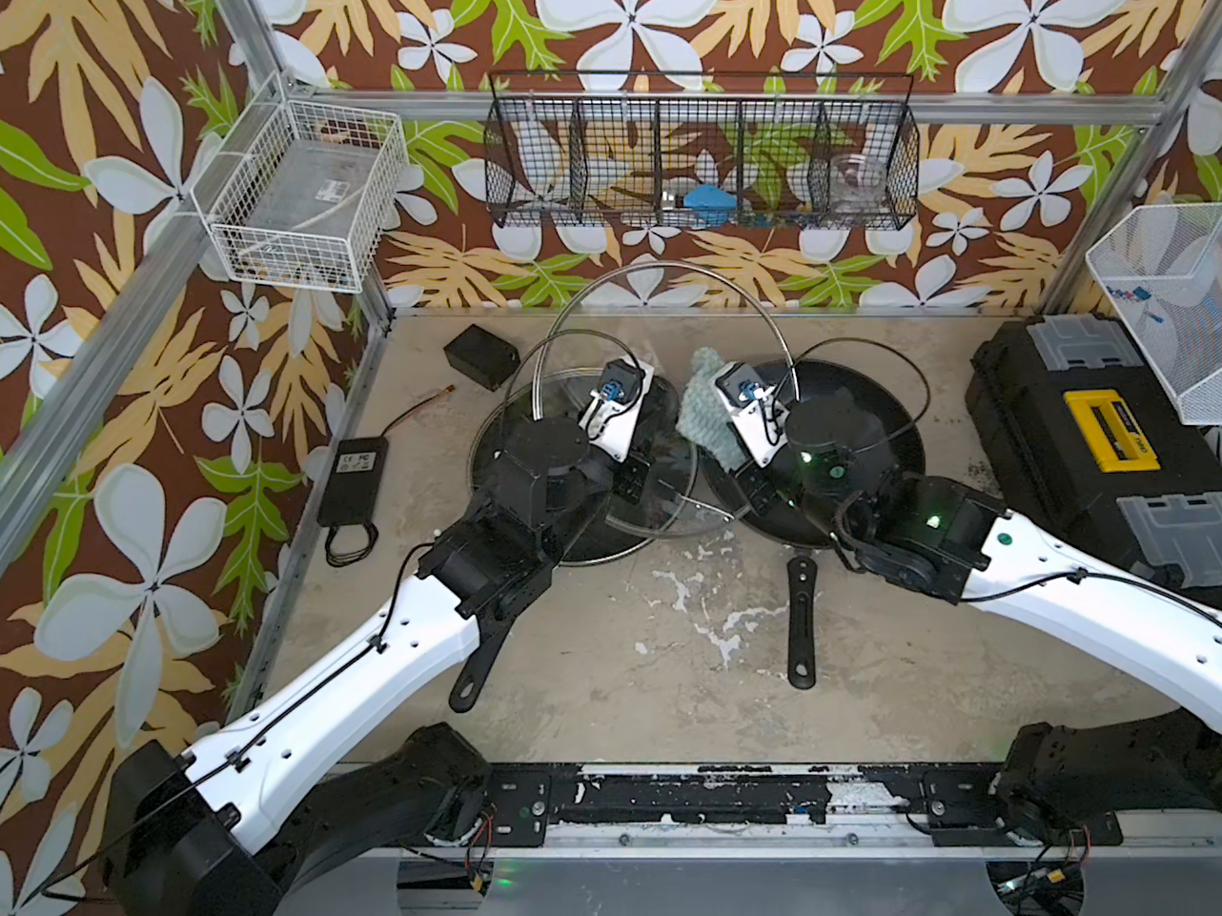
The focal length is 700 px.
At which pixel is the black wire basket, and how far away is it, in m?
(746, 152), 0.996 m
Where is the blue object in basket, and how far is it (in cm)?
(713, 203), 95.2 cm
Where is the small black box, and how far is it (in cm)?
(497, 359), 111.6 cm
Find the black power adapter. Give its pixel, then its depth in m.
(355, 483), 1.001 m
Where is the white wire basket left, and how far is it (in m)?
(303, 193), 0.871 m
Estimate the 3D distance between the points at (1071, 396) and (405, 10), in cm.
97.1
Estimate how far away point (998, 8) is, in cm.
86.7
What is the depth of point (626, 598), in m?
0.911
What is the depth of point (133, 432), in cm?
69.6
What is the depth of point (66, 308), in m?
0.614
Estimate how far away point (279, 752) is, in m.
0.424
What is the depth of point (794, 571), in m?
0.845
